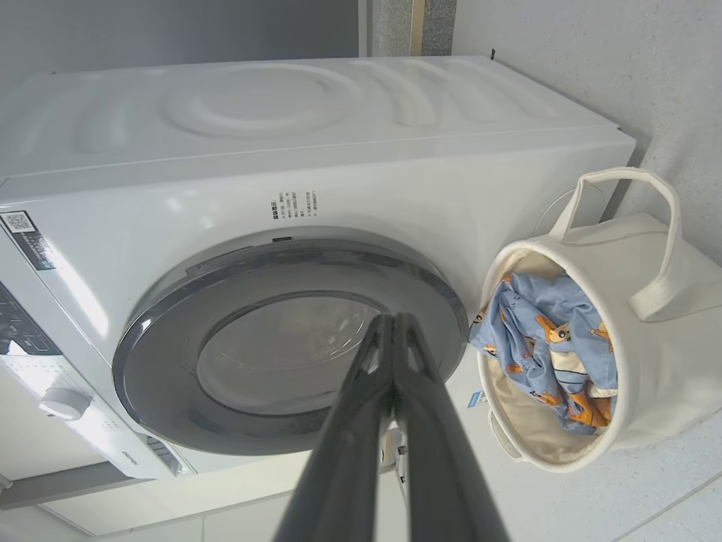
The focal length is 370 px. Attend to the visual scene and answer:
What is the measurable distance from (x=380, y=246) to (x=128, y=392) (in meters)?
0.39

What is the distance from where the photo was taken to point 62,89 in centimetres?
57.8

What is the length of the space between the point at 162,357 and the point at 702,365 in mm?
612

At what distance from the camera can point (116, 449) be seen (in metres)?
0.65

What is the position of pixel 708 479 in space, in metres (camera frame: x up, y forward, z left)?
(-0.282, 0.426, -0.471)

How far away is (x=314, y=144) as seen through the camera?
0.44 meters

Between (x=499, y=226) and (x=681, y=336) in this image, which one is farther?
(x=499, y=226)

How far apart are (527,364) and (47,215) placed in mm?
578

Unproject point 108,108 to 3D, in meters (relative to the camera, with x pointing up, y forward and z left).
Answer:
(0.211, 0.519, 0.327)

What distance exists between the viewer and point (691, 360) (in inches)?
12.81

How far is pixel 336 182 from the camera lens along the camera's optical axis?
1.345 feet

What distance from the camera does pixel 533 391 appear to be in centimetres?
47.7

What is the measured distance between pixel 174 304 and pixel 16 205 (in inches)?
6.53

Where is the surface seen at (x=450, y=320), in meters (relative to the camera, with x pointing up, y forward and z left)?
(-0.068, 0.502, -0.124)

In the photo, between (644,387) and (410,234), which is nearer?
(644,387)

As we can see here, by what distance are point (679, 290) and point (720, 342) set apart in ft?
0.22

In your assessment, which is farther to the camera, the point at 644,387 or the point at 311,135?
the point at 311,135

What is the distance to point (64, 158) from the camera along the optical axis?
0.42m

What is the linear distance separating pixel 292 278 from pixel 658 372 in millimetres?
389

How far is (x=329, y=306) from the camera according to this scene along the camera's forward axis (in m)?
0.51

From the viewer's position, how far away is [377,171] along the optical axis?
410 millimetres
